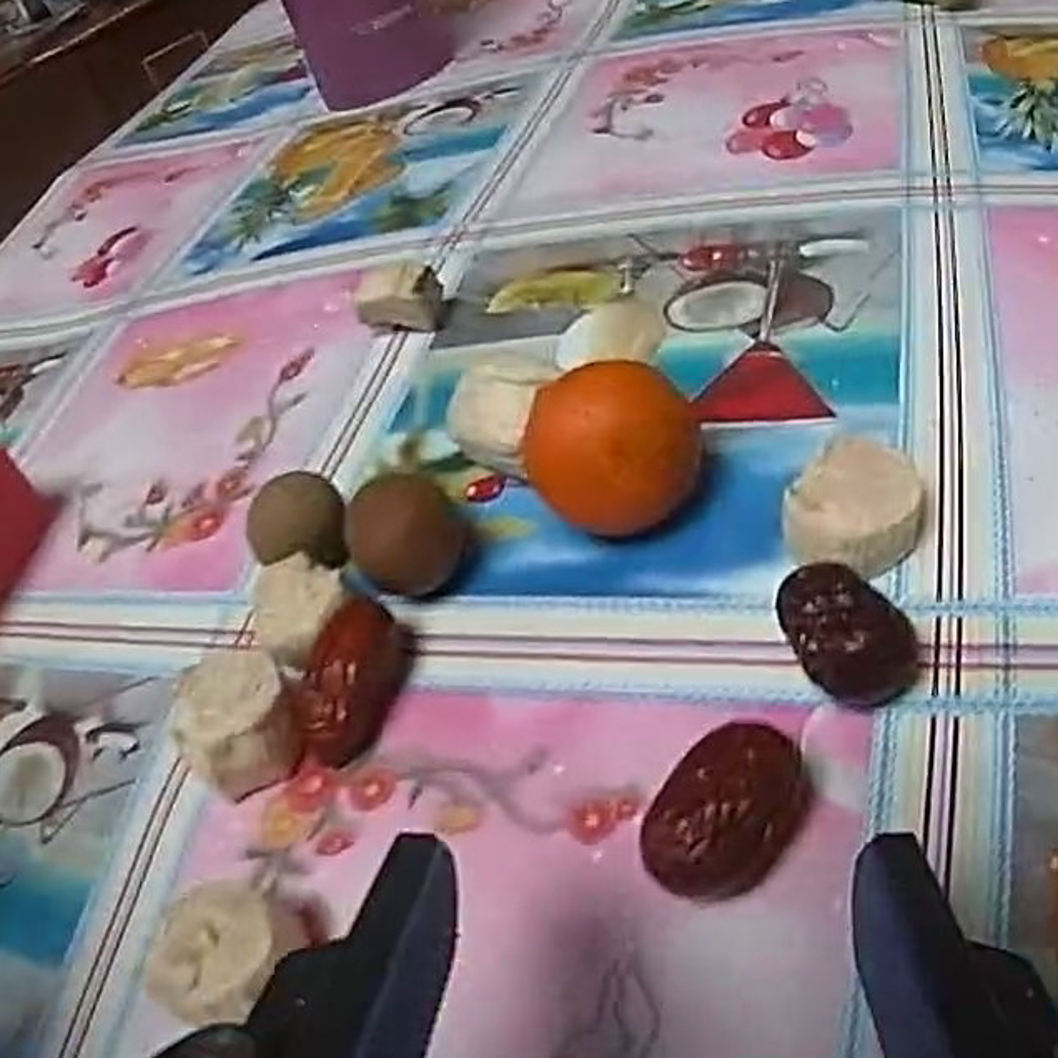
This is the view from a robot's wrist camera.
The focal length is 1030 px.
Suppose the image were accidentally flipped horizontally. Would the orange at 609,444 then show up to the right or left of the beige chunk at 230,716?
Answer:
Left
A mislabeled point sits on the orange at 609,444 although it was supposed to mark the beige chunk. Is the mistake an offset to the left or right?
Answer:
Right
